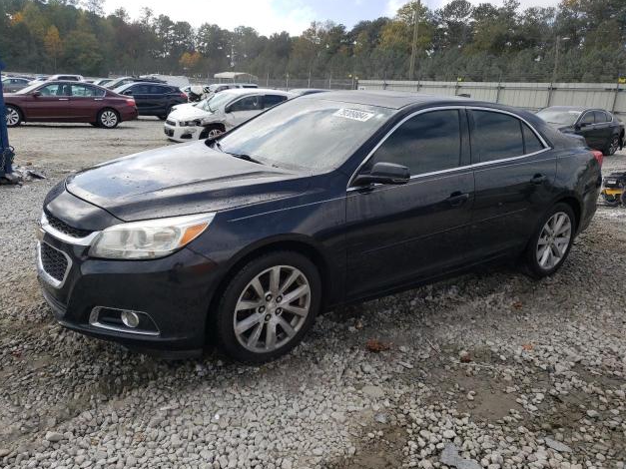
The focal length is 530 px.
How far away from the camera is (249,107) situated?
1423 cm

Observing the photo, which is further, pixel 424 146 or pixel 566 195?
pixel 566 195

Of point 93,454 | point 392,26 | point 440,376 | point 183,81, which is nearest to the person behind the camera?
point 93,454

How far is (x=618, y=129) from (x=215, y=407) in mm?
16689

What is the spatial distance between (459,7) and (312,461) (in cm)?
8671

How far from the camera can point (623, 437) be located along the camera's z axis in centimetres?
292

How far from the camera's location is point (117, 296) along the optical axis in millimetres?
2877

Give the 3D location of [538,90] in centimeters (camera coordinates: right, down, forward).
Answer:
(1199, -766, 2830)

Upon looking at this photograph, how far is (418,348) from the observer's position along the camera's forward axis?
3.73m

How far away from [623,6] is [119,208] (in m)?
65.4

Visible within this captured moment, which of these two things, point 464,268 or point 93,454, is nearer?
point 93,454

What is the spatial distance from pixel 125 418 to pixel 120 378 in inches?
14.5

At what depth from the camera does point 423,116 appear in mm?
3994

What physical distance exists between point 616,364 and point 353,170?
7.42 feet

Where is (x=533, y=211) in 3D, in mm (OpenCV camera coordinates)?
(1924, -205, 4646)

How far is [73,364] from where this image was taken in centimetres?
328

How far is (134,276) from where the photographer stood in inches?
112

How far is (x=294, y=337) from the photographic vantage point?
135 inches

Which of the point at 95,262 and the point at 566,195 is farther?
the point at 566,195

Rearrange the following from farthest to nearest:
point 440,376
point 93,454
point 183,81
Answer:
point 183,81
point 440,376
point 93,454

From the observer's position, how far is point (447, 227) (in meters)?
4.02

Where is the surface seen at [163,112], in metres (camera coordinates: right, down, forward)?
(-6.41, -5.24, 22.87)

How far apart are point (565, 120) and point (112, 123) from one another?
14.1m
